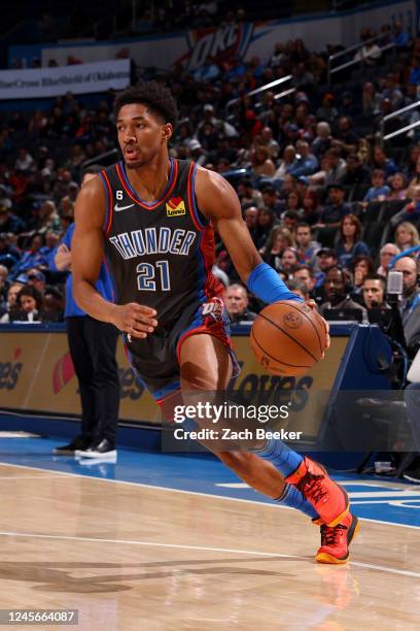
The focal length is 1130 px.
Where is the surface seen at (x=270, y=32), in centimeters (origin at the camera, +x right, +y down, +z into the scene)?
(132, -619, 2481)

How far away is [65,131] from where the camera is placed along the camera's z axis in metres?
25.9

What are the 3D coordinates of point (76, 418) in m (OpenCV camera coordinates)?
(-1.33, 1.02, 11.31)

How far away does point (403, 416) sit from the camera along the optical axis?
8.29m

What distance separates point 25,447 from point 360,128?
403 inches

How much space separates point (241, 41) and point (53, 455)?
17.0m

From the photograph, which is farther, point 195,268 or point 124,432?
point 124,432

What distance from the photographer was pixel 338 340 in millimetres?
9031

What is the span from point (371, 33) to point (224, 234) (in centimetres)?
1811

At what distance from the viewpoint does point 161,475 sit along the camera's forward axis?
871 cm

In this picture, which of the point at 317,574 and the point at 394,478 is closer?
the point at 317,574

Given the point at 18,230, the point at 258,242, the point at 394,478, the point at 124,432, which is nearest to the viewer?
the point at 394,478

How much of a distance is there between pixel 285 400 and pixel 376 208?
5.91m

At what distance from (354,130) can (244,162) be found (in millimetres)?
1910

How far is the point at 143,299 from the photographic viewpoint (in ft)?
17.1

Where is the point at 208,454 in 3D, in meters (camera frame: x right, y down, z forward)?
(-0.01, 1.23, 10.07)

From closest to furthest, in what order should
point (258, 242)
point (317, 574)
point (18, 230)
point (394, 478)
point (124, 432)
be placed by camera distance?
point (317, 574) → point (394, 478) → point (124, 432) → point (258, 242) → point (18, 230)

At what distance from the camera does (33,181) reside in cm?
2397

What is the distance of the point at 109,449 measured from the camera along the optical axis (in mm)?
9672

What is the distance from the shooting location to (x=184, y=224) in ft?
17.0

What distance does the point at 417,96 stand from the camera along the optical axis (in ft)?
58.2

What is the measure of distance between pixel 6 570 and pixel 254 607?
1.25 meters

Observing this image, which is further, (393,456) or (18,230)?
(18,230)
